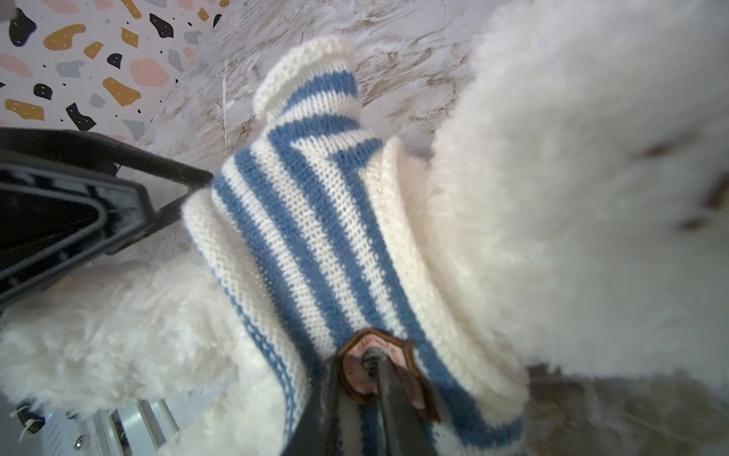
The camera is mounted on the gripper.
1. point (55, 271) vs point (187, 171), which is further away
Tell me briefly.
point (187, 171)
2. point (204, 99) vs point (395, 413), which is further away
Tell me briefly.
point (204, 99)
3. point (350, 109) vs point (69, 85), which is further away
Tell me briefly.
point (69, 85)
